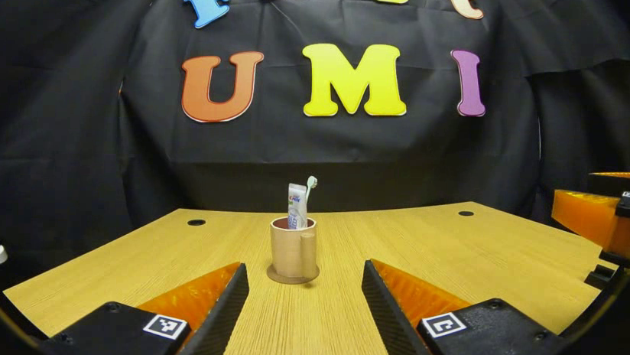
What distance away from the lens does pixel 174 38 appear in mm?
654

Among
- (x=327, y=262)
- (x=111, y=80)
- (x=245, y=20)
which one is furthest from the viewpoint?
(x=245, y=20)

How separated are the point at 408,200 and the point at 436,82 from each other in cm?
47.8

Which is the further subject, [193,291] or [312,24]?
[312,24]

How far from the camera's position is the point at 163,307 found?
83 millimetres

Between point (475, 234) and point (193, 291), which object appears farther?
point (475, 234)

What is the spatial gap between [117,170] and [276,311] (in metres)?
0.72

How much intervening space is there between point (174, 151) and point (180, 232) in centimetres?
31.9

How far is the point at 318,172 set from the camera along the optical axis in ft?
2.43

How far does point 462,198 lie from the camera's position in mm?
772

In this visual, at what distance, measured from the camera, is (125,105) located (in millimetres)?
630

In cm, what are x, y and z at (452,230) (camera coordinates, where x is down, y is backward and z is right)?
(15.6, -53.6, 34.6)

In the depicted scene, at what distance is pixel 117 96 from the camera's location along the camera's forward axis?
1.972ft

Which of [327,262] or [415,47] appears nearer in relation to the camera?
[327,262]

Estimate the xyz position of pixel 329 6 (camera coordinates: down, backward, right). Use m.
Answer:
(-0.726, -0.707, 0.059)

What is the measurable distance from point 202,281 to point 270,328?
178 millimetres

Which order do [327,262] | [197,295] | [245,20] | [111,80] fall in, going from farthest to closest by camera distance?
1. [245,20]
2. [111,80]
3. [327,262]
4. [197,295]

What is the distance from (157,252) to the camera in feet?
1.29

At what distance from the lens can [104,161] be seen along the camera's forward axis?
55.6 cm

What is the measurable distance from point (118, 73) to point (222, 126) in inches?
19.52

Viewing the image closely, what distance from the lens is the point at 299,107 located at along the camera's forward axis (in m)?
0.73

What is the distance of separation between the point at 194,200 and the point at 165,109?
360mm

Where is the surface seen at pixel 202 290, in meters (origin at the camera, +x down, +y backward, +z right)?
(0.069, -0.108, -0.059)
